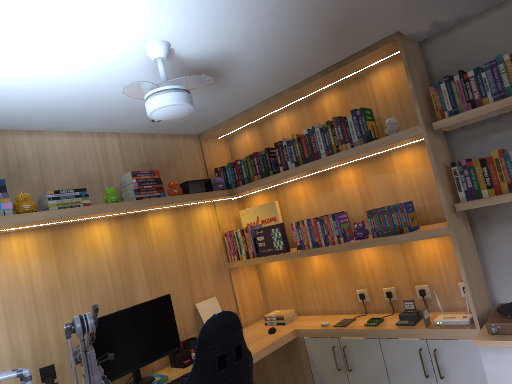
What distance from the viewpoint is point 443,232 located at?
6.874 ft

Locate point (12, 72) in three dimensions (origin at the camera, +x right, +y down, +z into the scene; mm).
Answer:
(-1018, -500, 1662)

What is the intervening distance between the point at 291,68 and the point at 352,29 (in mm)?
442

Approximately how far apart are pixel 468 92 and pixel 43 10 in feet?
6.42

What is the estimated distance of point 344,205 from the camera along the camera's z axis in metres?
2.80

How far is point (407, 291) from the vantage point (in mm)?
2559

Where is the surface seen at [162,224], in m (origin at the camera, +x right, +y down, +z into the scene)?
(-0.673, 0.234, 2.860)

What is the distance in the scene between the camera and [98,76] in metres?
1.88

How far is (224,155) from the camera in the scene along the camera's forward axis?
11.332 feet

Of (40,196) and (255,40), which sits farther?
(40,196)

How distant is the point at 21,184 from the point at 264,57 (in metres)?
1.53

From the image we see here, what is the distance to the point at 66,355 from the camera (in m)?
2.21

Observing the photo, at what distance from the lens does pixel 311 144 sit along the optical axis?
2.63 m

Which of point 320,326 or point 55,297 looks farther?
point 320,326

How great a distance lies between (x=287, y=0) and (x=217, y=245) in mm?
2037

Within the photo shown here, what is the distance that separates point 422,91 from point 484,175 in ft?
1.85

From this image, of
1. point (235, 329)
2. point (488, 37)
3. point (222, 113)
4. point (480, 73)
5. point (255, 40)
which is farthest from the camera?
point (222, 113)

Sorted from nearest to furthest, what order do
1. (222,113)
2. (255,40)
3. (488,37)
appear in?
(255,40) < (488,37) < (222,113)

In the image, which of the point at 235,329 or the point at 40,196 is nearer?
the point at 235,329

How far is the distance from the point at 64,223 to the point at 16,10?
1.36 m

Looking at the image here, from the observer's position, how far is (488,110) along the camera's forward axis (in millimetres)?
1974

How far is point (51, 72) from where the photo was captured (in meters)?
1.74

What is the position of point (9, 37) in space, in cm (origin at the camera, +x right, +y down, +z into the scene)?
(-88.2, -55.3, 142.2)
